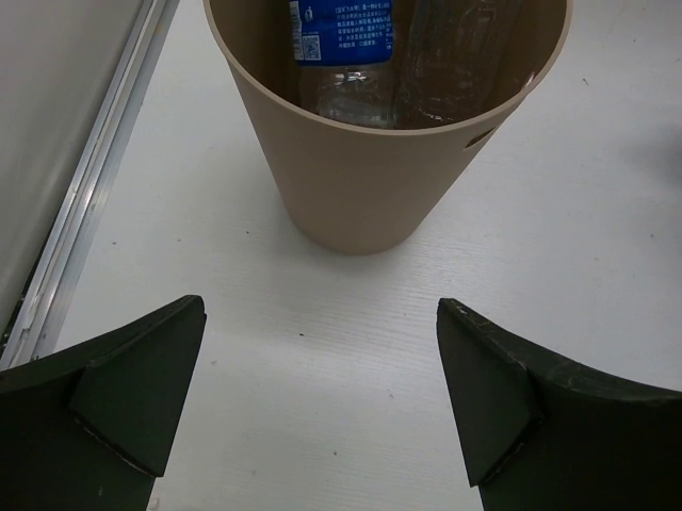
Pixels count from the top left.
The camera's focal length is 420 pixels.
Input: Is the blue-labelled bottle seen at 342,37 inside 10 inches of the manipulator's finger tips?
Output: Yes
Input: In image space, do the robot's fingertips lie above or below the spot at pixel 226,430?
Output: Above
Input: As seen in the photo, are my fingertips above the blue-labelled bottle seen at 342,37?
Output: No
